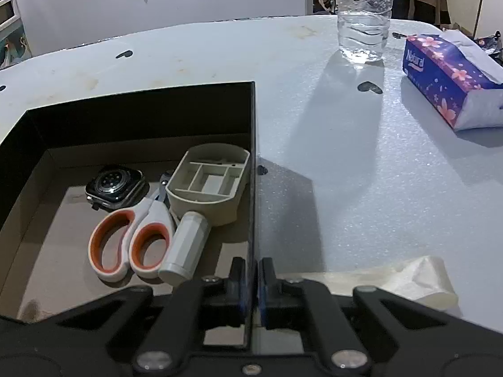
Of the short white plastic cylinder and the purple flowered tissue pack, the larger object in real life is the purple flowered tissue pack.
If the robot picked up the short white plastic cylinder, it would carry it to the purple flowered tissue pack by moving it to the right in the frame.
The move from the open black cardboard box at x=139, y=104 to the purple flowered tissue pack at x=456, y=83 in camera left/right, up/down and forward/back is 0.266 m right, 0.032 m up and 0.021 m forward.
